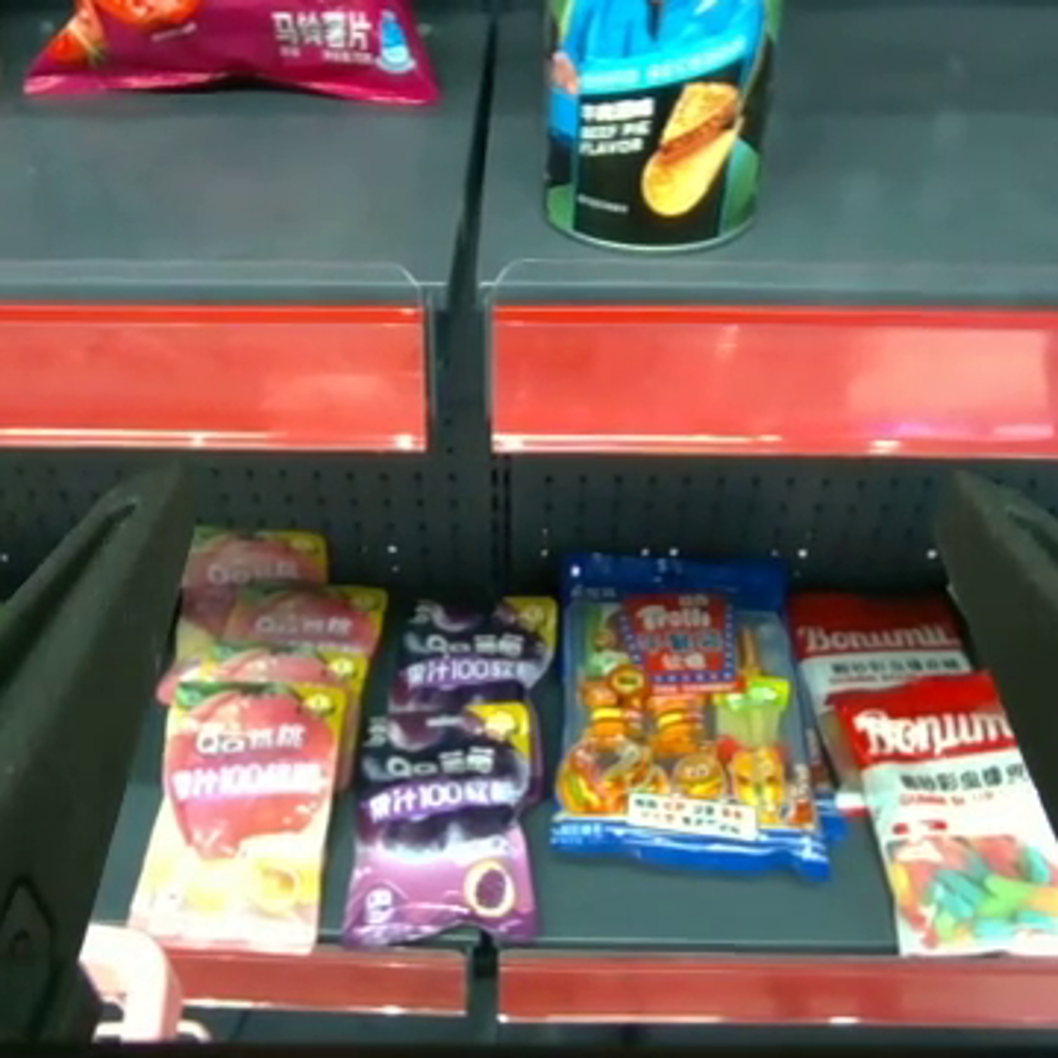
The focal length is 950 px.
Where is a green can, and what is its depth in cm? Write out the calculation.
Position in the image: (659, 63)
Endpoints: (548, 124), (762, 124)
Size in the image = 762 - 548 = 214 px
Actual size ≈ 5.9 cm
Distance = focal length × actual size / size in the image = 950 × 5.9 / 214 = 26.2 cm
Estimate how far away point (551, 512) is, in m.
0.69
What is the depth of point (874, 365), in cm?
25.0
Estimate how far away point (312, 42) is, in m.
0.36
